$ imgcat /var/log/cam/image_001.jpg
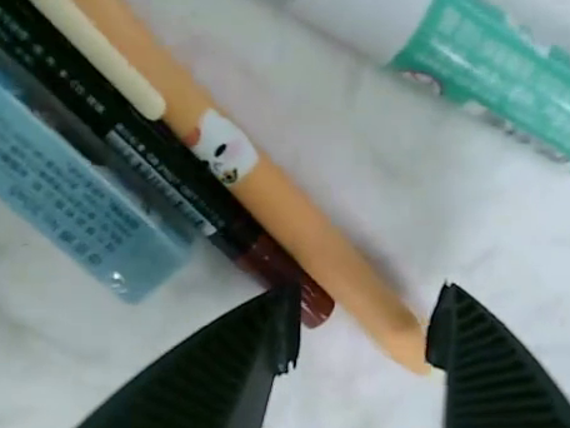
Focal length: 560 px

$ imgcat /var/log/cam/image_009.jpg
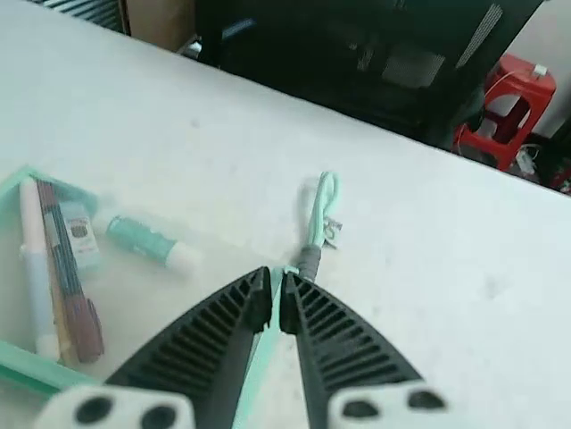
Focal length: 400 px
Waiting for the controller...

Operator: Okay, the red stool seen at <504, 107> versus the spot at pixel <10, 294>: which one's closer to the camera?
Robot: The spot at pixel <10, 294>.
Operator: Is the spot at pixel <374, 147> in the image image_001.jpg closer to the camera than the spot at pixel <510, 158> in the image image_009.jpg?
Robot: Yes.
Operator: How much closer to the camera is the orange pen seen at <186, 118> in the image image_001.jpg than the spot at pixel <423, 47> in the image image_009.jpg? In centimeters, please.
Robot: 42.6 cm.
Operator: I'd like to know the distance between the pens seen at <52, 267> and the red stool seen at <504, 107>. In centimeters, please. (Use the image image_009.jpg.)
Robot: 183.1 cm.
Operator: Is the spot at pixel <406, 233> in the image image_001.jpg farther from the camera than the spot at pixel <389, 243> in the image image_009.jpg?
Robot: No.
